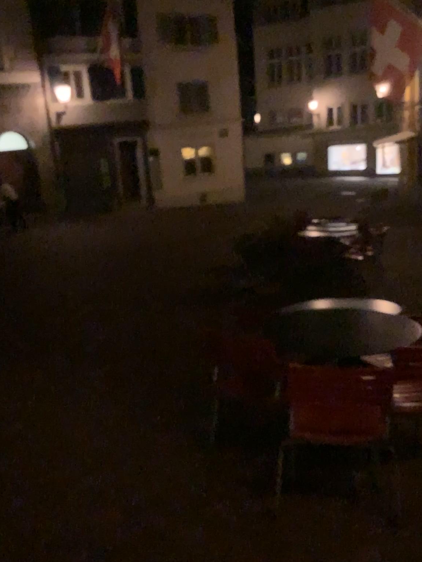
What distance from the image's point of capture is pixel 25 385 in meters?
4.47

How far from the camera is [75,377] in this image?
4.62 metres

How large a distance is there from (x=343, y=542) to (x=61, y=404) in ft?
7.43

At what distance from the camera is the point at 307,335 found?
3.06 metres

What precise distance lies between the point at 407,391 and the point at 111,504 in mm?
1536

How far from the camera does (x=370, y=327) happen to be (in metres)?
2.97

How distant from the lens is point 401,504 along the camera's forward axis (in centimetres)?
277

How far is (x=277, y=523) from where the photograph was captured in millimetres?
2643

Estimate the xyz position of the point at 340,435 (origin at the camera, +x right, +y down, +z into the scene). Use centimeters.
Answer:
(60, 72, 276)

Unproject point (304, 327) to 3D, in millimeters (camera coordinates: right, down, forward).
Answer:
(484, 243, 3080)

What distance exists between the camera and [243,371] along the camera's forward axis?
309 centimetres

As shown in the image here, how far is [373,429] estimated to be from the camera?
268 cm

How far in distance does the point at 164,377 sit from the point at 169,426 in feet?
2.91

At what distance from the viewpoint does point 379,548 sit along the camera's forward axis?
96.6 inches

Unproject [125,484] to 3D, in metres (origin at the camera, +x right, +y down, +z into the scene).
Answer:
(-0.44, 1.05, 3.02)
